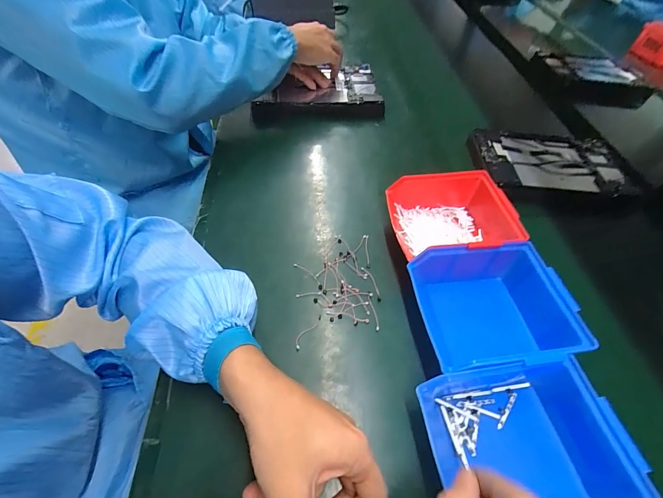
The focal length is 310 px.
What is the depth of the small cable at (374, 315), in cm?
34.5
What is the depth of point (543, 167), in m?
0.504
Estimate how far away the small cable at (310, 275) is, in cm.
37.4
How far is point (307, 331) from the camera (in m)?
0.329
